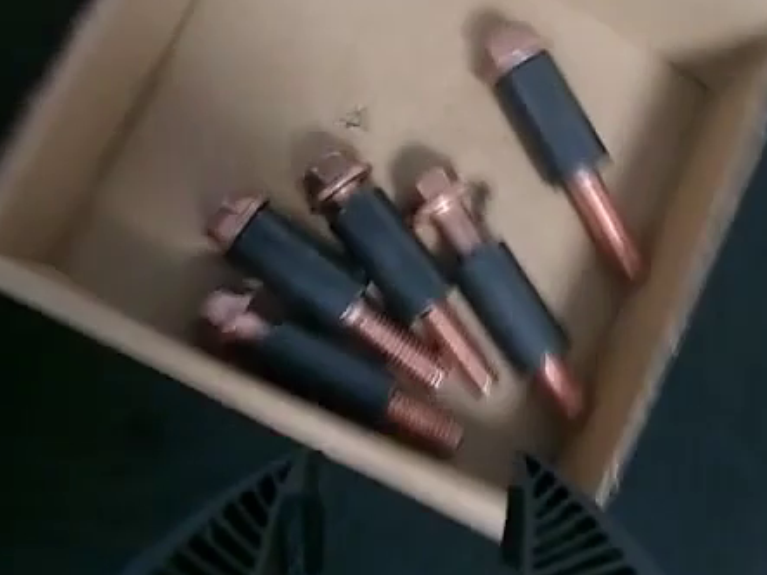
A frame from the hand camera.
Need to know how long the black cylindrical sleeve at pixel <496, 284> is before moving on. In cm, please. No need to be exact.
3 centimeters
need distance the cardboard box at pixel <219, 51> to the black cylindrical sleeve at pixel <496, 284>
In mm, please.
103 millimeters
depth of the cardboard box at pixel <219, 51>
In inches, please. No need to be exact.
9 inches
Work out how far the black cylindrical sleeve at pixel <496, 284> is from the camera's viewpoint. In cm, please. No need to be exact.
21 centimeters
